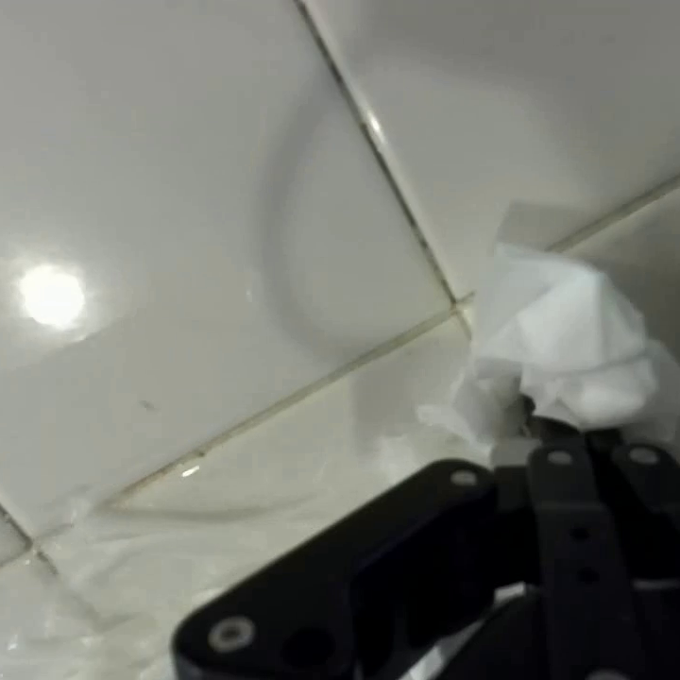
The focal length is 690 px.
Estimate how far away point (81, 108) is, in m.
0.137
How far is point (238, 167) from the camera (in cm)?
14.5
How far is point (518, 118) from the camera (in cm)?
15.4
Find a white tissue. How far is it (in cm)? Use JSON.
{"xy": [566, 350], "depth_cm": 14.5}
